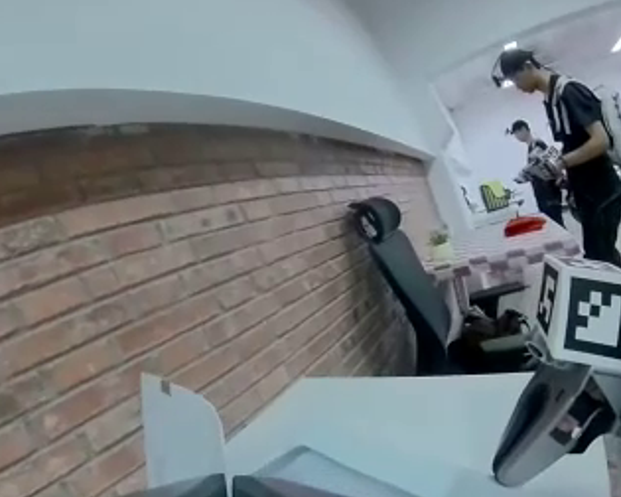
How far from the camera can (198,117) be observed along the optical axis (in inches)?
25.10

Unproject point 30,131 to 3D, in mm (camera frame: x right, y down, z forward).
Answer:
(-462, -247, 384)

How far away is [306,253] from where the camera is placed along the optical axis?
90.2 cm

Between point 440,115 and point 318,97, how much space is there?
2141 millimetres

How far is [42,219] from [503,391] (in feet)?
2.614

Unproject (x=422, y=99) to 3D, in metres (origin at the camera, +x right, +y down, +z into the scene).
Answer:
(1.022, -1.338, 2.709)

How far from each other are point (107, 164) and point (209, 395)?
0.500 metres

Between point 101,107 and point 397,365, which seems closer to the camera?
point 101,107

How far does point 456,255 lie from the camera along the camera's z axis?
1.610 m

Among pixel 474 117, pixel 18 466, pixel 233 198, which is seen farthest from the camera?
pixel 474 117

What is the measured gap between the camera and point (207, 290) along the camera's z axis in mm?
582

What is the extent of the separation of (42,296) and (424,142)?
269.9 cm

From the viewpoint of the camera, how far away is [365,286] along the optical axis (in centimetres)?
114.0

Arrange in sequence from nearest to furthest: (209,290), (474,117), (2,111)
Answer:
(2,111), (209,290), (474,117)

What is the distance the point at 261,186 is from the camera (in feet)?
2.738

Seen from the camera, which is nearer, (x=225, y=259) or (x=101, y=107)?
(x=101, y=107)

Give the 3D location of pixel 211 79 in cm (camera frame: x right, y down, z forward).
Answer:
(-19.0, -37.3, 61.0)

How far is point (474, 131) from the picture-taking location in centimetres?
422.4

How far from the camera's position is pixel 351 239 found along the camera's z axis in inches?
45.67

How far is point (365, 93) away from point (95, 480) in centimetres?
179.2

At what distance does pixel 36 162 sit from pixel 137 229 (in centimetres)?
22.1

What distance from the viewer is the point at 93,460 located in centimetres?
29.2

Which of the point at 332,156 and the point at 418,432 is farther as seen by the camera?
the point at 332,156
